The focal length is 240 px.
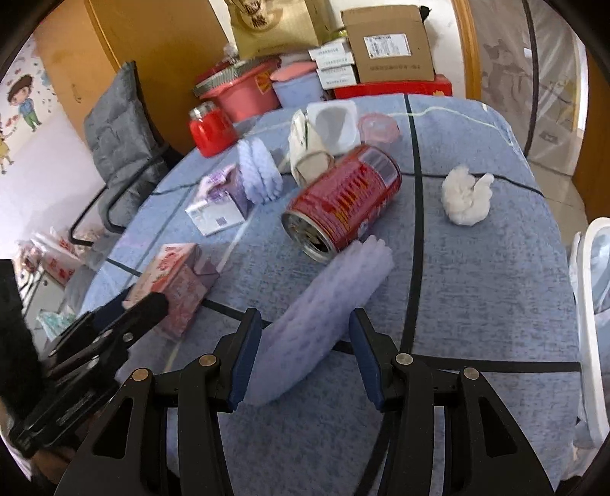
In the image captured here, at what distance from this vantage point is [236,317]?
0.160 m

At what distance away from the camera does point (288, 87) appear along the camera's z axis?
651 mm

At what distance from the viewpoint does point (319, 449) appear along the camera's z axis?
90 mm

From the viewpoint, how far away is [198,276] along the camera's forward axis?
16.6cm

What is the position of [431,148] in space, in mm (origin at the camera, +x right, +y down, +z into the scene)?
(140, -118, 209)

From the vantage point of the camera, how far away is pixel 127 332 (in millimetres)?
102

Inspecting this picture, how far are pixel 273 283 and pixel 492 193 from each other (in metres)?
0.197

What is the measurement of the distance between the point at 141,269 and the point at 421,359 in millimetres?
307

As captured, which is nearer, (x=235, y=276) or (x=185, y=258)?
(x=185, y=258)

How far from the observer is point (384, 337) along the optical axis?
0.091m

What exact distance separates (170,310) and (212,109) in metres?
0.386

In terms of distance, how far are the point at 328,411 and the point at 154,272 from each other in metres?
0.159

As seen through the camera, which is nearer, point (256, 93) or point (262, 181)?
point (262, 181)

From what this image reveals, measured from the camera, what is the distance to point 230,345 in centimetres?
8.7

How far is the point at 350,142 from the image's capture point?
0.248 meters

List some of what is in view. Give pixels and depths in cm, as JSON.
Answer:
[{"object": "long foam sleeve", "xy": [324, 313], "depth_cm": 11.6}]

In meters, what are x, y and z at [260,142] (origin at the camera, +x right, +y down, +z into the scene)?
(-0.051, -0.139, 0.259)

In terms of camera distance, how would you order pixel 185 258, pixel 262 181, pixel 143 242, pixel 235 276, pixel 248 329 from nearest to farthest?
1. pixel 248 329
2. pixel 185 258
3. pixel 235 276
4. pixel 262 181
5. pixel 143 242
